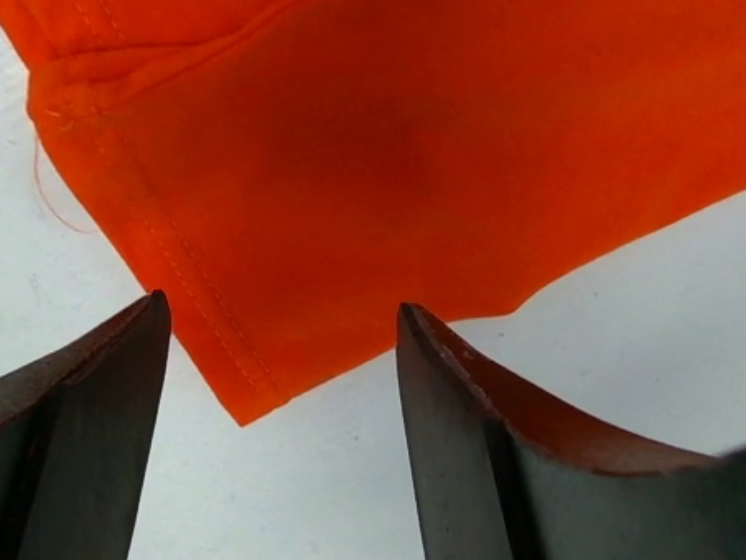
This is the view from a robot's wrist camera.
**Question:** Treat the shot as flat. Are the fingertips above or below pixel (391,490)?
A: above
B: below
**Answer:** A

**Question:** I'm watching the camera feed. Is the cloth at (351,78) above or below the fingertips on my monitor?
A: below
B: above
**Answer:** B

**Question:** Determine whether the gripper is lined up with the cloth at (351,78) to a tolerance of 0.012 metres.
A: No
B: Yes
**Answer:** A

